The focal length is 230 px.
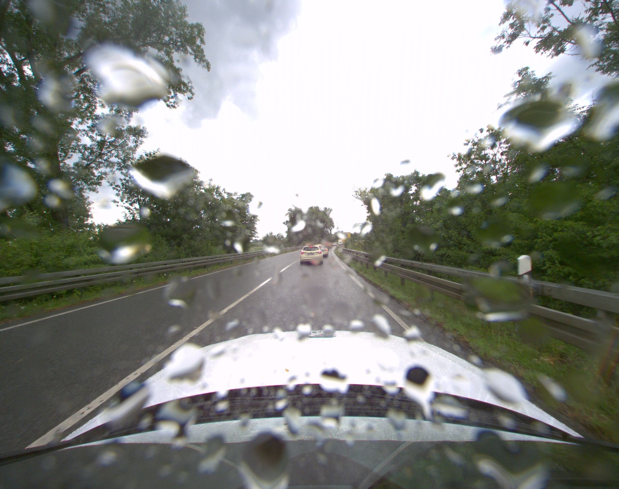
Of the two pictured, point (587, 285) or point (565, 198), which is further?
point (565, 198)

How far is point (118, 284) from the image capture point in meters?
9.93

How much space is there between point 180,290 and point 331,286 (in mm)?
5308

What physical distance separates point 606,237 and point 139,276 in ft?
40.6

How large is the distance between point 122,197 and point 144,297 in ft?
57.7

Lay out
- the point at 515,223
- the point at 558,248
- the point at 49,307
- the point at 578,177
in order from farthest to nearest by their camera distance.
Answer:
1. the point at 578,177
2. the point at 49,307
3. the point at 515,223
4. the point at 558,248

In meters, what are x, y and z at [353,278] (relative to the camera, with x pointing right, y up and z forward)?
(1.77, -1.53, 10.35)

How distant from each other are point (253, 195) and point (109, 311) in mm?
25507

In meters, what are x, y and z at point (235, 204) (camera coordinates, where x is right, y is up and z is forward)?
(-9.94, 4.84, 29.35)

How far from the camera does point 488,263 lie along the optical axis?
6200 millimetres

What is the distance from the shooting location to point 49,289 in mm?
6083

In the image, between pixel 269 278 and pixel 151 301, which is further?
pixel 269 278

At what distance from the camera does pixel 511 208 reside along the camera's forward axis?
5988 millimetres

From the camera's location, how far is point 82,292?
8199 millimetres

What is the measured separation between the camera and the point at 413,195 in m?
16.7

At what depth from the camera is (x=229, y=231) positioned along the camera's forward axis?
27.3 m

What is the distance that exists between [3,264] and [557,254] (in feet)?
44.1

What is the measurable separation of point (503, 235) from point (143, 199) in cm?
2094

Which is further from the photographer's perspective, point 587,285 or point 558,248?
point 558,248

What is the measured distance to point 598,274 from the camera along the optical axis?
12.1 feet

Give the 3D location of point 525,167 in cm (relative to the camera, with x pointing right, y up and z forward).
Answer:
(658, 231, 721)

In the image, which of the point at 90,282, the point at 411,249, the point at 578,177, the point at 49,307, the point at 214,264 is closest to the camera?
the point at 49,307

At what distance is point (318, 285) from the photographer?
8521 millimetres
